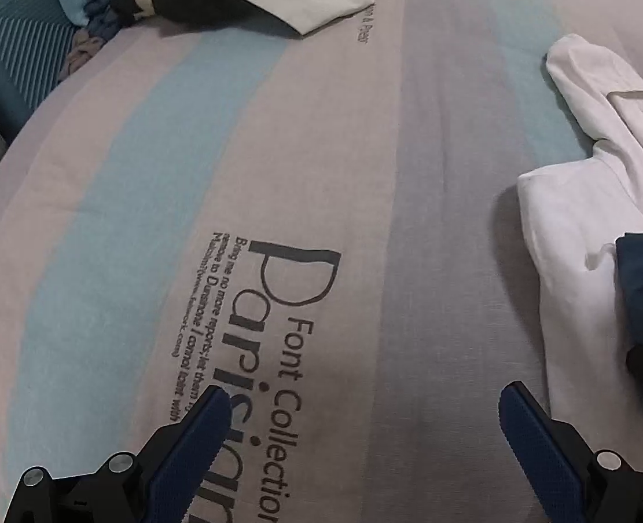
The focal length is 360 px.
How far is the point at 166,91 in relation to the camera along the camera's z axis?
350 millimetres

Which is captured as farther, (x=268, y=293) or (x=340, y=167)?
(x=340, y=167)

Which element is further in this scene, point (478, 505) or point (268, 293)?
point (268, 293)

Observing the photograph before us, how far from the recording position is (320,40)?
0.38 meters

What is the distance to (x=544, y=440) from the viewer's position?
7.0cm

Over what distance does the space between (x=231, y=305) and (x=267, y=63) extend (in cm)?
28.9

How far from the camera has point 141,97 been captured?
1.155 ft

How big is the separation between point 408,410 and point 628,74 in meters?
0.51

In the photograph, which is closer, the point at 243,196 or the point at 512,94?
the point at 243,196

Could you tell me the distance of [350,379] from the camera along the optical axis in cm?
19.4

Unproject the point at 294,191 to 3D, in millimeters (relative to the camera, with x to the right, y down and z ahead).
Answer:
(-21, -53, 264)

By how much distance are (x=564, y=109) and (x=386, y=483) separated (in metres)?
0.42

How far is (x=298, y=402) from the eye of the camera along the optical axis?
0.616 feet

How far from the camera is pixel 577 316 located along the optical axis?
16.8cm

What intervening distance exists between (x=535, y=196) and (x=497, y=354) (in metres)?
0.12

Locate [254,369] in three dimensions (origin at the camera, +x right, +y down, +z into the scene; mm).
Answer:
(-40, 62, 199)

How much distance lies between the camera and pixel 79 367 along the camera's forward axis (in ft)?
0.66

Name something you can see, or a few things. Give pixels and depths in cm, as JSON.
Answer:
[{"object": "printed lettering", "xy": [263, 379], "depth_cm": 19.6}, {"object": "striped sheet", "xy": [135, 239], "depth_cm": 25.1}, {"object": "bed", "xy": [308, 146], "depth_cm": 28.8}]
